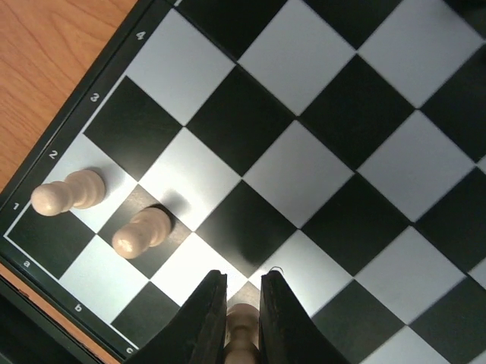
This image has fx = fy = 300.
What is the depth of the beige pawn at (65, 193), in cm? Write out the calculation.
Real size ≈ 2.8 cm
Edge pixels: (31, 202), (104, 184)
Size in pixels = √((104 − 31)² + (202 − 184)²) = 75 px
Depth = focal length × real size / size in pixels = 300 × 2.8 / 75 = 11.2 cm
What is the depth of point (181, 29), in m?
0.115
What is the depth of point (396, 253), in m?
0.121
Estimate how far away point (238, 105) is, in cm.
11.7
